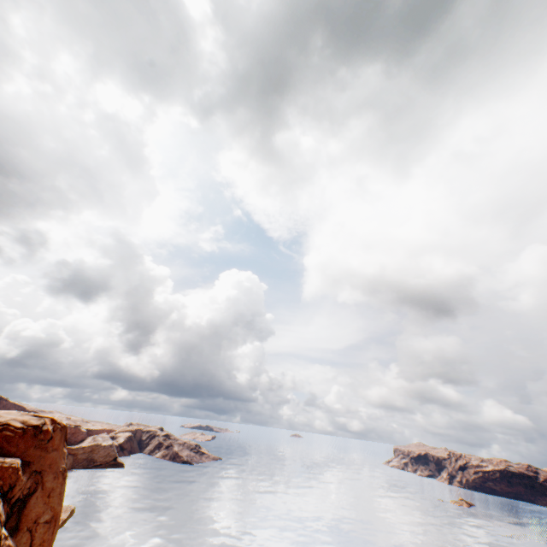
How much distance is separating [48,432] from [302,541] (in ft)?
180

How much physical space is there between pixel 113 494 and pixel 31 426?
51.0 metres

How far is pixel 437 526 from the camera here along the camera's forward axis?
253 ft

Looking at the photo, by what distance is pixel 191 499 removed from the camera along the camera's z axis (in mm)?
75188

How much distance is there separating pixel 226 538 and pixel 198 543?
6145 millimetres

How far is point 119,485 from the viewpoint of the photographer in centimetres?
7912

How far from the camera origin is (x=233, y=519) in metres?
65.4

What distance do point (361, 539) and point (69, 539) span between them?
196 ft

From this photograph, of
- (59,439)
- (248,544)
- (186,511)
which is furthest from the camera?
(186,511)

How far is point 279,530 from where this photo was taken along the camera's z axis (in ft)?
205

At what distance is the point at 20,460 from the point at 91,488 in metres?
56.8

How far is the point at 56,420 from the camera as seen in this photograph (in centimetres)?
4244

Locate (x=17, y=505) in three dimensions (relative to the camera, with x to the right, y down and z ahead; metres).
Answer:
(-29.95, 27.15, 32.00)

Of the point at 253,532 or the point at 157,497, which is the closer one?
the point at 253,532

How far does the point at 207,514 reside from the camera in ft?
217

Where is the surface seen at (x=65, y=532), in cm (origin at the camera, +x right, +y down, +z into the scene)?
(-3812, 4751, 5009)

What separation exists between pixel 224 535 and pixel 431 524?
62424 mm

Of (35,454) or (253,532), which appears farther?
(253,532)

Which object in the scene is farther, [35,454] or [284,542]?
[284,542]

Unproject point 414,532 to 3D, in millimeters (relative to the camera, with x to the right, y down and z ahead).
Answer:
(36914, 67472, 71375)

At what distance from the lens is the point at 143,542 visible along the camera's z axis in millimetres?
50188

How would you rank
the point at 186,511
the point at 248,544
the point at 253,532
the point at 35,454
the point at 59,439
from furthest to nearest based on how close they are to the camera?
the point at 186,511 → the point at 253,532 → the point at 248,544 → the point at 59,439 → the point at 35,454

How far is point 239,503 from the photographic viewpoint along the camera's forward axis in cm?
7644
